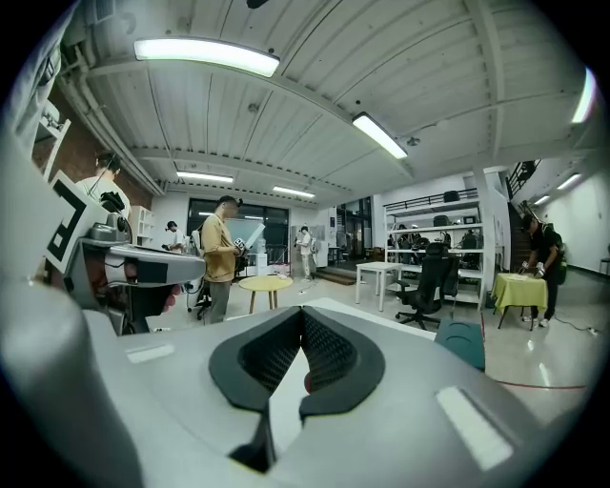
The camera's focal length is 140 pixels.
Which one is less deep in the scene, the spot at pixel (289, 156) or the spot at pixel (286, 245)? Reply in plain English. The spot at pixel (289, 156), I think.
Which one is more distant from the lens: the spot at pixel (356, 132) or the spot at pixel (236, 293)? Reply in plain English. The spot at pixel (236, 293), by depth.
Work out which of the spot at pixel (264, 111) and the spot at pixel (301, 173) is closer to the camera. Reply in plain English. That would be the spot at pixel (264, 111).
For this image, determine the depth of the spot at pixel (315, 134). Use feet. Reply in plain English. Close to 6.6 ft.
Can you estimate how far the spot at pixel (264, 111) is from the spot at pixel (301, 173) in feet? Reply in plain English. ~6.3 ft
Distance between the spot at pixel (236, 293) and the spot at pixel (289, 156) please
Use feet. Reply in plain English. approx 10.4 ft
